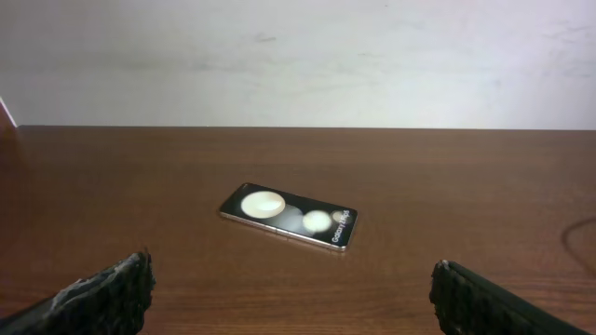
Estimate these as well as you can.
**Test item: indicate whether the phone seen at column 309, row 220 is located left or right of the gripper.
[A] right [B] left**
[A] right

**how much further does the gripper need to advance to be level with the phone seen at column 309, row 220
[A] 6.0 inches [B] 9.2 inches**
[B] 9.2 inches

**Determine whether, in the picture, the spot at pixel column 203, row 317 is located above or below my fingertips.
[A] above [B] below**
[B] below

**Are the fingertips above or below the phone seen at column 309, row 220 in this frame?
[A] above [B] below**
[B] below

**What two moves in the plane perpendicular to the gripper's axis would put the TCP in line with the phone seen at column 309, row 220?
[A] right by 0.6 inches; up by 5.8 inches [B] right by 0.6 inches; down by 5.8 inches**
[B] right by 0.6 inches; down by 5.8 inches

